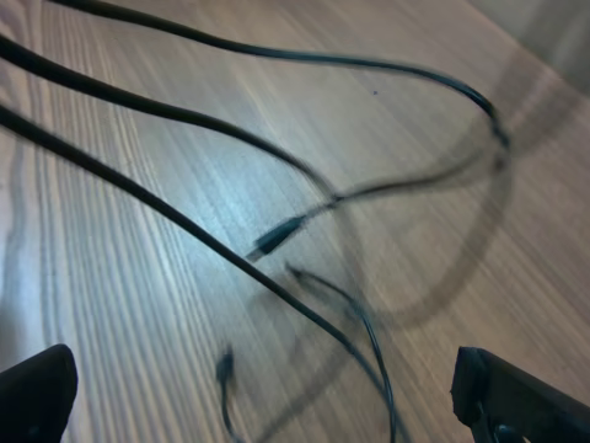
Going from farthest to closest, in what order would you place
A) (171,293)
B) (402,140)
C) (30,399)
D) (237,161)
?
(402,140), (237,161), (171,293), (30,399)

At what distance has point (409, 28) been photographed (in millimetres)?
538

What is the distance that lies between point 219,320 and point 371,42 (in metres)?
0.403

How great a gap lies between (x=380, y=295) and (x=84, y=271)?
0.240 meters

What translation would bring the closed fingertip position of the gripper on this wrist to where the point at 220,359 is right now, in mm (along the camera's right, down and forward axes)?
(-48, 66, 192)

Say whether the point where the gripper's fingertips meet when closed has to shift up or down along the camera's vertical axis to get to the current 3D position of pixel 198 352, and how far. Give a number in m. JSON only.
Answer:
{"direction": "down", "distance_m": 0.061}

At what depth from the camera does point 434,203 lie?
0.384 meters

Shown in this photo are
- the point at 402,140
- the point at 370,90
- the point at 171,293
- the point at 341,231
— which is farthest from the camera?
the point at 370,90

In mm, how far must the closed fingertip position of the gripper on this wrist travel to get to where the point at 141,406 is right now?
216

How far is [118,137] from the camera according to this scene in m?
0.386

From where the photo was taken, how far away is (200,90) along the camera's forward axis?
434mm

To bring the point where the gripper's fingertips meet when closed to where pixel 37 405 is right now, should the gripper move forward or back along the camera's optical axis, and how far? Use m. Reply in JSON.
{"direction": "back", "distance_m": 0.019}

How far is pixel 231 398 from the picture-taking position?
27.4cm

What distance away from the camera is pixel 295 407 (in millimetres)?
276

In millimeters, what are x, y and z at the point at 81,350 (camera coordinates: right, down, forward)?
(-154, 93, 278)

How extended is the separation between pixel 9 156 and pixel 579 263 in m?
0.533

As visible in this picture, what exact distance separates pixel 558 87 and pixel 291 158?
1.168 ft

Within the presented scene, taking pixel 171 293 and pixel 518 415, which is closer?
pixel 518 415

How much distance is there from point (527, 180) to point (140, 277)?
38.2 cm

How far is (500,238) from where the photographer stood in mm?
371

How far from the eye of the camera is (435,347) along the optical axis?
0.310 m

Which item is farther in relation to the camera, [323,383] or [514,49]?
[514,49]

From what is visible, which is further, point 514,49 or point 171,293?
point 514,49

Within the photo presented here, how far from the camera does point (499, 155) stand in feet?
1.404

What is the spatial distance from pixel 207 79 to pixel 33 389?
1.376ft

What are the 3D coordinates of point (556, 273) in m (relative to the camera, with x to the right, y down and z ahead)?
(0.226, 0.045, 0.358)

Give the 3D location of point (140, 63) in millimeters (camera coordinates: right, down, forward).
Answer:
(-178, -182, 447)
